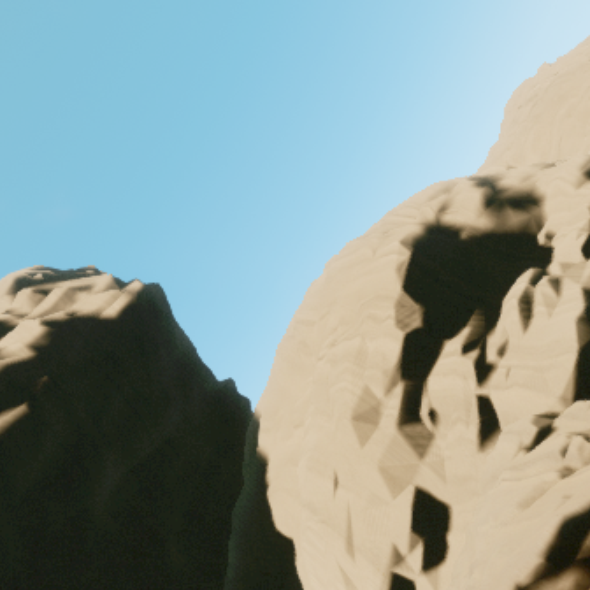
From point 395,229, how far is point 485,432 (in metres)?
9.81

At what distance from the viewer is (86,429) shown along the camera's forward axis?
26620 millimetres

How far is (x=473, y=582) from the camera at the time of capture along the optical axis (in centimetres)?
1115

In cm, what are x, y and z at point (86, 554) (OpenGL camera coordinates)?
(-847, -1034, -2344)

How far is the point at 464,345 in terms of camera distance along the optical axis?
16.9 meters

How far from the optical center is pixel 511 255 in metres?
21.0

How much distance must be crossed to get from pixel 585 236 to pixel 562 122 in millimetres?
22498

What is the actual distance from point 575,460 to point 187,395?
24.4 metres

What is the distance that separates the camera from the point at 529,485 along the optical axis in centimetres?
1161

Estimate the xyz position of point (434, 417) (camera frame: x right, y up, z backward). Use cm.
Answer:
(391, -337, -1647)

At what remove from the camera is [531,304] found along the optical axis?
17.4 metres

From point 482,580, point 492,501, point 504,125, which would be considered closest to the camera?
point 482,580

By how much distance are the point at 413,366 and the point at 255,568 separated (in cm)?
1000

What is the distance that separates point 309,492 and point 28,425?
14.0 metres

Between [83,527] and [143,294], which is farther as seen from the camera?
[143,294]

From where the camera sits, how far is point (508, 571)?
919 centimetres

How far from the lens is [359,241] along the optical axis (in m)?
24.1

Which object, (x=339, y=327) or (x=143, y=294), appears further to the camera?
(x=143, y=294)

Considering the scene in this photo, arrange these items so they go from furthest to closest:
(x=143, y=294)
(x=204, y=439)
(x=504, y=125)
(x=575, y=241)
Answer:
(x=504, y=125)
(x=143, y=294)
(x=204, y=439)
(x=575, y=241)

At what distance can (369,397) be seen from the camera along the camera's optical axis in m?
17.0

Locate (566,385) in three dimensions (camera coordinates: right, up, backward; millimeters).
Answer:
(6738, -2179, -14609)

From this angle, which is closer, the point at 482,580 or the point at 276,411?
the point at 482,580

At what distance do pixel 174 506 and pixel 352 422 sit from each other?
47.4 feet
